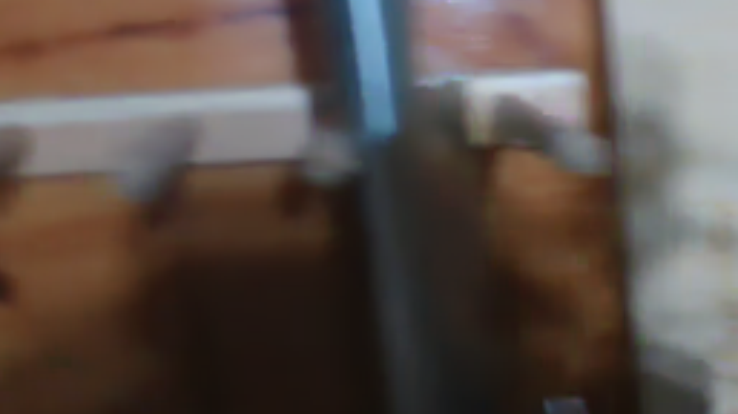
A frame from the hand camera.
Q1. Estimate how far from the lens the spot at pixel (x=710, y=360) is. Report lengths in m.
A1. Approx. 0.353 meters

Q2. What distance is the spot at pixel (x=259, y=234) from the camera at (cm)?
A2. Approx. 36.1 centimeters

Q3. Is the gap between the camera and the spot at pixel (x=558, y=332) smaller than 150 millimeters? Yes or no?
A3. No

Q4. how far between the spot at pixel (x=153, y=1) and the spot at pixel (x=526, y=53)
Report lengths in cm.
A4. Approx. 10.3 centimeters

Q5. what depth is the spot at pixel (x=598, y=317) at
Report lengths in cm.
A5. Approx. 36.5 centimeters

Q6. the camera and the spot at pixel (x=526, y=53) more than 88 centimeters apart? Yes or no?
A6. No

